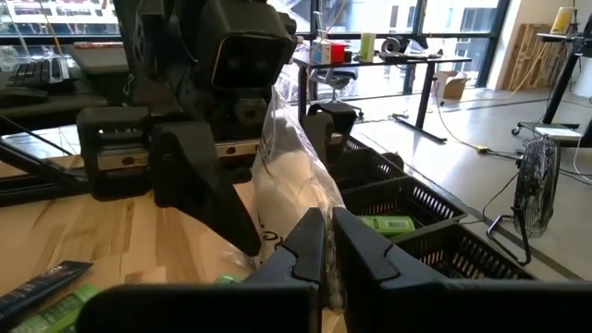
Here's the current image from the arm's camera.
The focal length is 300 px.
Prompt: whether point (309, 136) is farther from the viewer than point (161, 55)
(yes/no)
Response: No.

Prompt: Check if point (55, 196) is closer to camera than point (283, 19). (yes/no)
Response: No.

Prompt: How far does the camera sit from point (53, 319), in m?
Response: Approximately 0.271 meters.

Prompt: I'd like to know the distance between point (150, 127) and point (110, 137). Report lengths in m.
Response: Approximately 0.021 meters.

